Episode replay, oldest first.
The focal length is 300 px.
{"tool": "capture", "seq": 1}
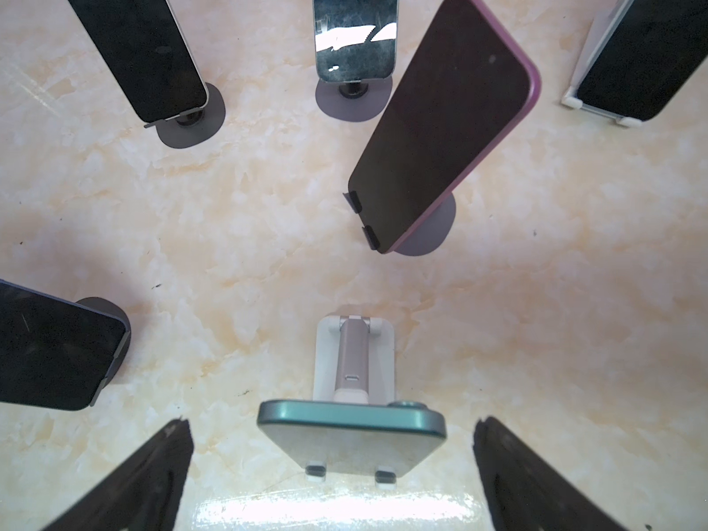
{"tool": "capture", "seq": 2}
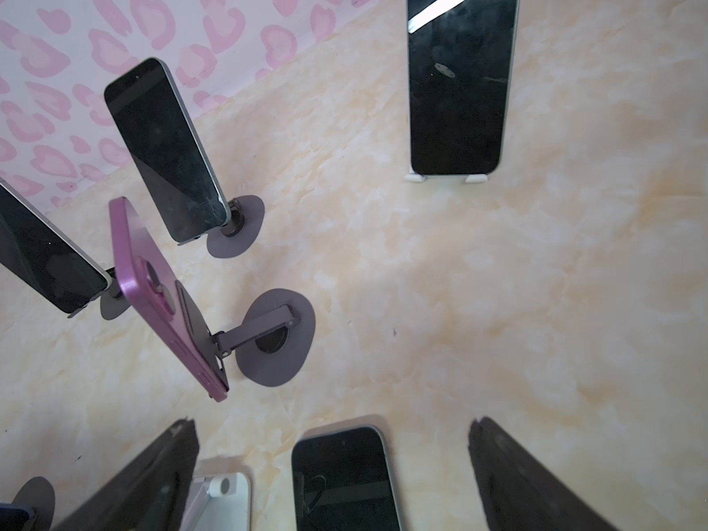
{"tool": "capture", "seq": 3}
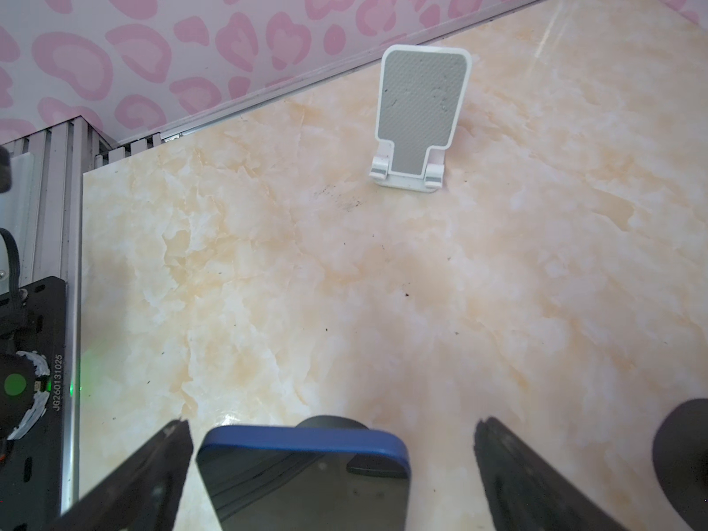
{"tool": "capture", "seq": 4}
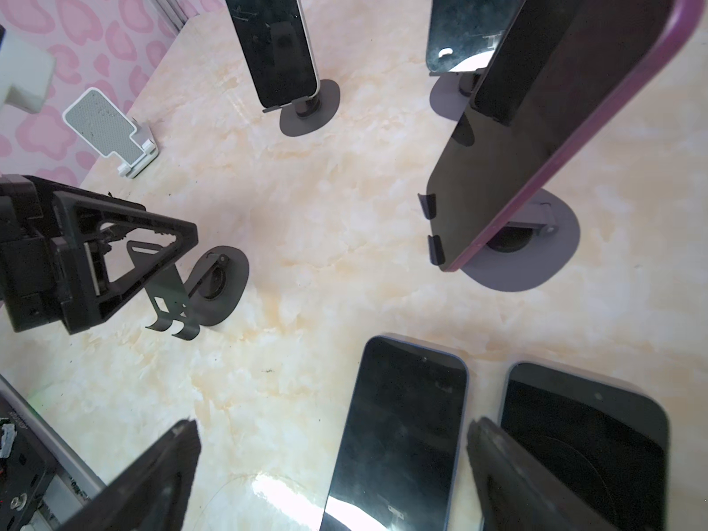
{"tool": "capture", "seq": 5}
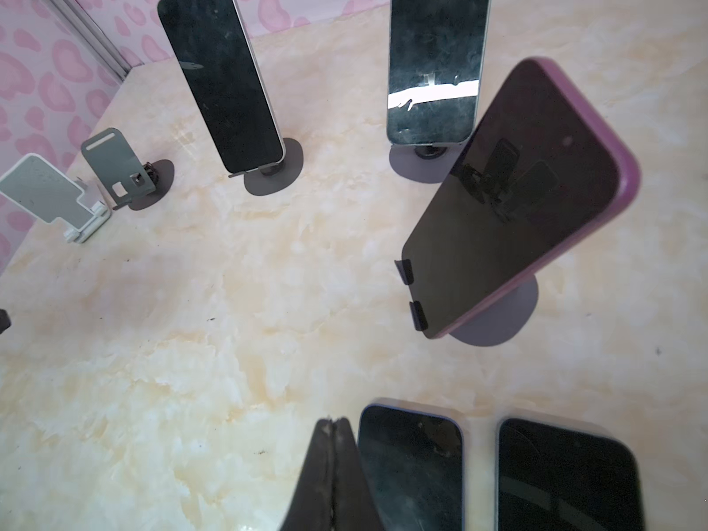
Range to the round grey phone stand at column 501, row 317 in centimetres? 23.9 cm from the camera.
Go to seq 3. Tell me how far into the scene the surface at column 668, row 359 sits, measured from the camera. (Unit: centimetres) Close to 23.1 cm.
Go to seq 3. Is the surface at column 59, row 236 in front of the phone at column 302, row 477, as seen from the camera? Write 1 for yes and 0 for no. 0
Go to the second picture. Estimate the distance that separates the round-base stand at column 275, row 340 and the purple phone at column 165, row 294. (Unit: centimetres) Roughly 13.0 cm.
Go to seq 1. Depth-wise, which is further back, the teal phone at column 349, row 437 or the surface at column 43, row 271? I'd go with the surface at column 43, row 271.
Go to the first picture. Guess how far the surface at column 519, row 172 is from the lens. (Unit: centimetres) 30.0 cm.
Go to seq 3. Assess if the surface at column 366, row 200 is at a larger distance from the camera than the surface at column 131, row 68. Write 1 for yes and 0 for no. 0
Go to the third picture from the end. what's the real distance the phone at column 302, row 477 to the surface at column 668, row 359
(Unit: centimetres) roughly 27.6 cm
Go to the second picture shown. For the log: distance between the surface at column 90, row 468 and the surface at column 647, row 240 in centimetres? Best guess: 50.6 cm.
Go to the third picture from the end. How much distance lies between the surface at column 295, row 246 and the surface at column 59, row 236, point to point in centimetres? Around 25.8 cm.
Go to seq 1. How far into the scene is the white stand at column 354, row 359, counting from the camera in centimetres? It's about 20.5 cm away.
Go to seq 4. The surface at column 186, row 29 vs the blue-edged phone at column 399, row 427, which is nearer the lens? The blue-edged phone at column 399, row 427 is the nearer one.
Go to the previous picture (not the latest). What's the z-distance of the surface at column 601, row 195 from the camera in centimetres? Depth: 22.3 cm.
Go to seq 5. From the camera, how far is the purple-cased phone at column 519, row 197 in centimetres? The purple-cased phone at column 519, row 197 sits about 13.1 cm away.
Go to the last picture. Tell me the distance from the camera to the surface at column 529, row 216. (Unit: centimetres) 12.7 cm from the camera.
